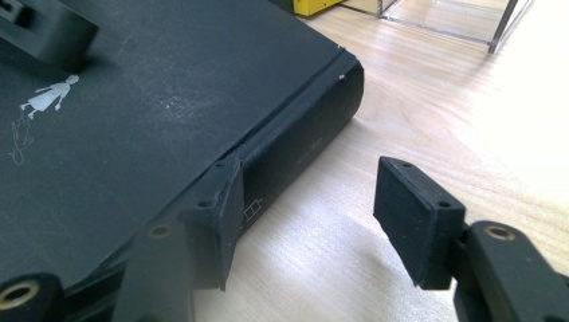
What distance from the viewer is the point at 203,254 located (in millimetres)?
67

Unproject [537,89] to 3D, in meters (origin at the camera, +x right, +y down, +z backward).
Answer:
(0.141, -0.040, -0.162)

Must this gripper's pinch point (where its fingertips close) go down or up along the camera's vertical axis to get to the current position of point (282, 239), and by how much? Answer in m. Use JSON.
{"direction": "down", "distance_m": 0.028}

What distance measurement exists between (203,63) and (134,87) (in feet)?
0.094

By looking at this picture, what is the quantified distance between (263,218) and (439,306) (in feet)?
0.257

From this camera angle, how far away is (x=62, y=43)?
100 millimetres

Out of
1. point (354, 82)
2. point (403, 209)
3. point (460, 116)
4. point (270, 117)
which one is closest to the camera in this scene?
point (403, 209)

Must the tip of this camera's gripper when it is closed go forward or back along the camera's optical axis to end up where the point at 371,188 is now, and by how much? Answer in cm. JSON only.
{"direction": "forward", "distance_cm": 2.6}

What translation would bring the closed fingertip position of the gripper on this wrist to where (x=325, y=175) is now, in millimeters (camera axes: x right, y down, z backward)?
(12, 1, -33)

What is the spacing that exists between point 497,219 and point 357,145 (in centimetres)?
6.9

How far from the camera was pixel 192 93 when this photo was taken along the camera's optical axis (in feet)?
0.362

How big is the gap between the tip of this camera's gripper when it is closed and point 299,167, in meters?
0.024

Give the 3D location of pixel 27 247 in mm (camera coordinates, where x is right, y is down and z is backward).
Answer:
(-74, 25, -83)

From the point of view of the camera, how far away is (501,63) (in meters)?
0.176

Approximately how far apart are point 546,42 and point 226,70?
7.96 inches

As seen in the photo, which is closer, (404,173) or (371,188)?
(404,173)

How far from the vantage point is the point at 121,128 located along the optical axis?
100 millimetres

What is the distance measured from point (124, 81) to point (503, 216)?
166mm

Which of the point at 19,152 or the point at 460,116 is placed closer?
the point at 19,152

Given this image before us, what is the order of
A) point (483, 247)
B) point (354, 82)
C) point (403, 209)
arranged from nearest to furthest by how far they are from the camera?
1. point (483, 247)
2. point (403, 209)
3. point (354, 82)

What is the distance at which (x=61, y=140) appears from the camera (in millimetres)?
98

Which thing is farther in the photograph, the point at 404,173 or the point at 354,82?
the point at 354,82

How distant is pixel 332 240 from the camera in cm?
12.7

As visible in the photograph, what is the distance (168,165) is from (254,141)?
0.029m

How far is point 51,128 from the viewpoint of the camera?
0.099m

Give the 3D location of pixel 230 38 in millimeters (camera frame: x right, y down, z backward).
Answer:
(-25, -56, -133)

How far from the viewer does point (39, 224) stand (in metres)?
0.086
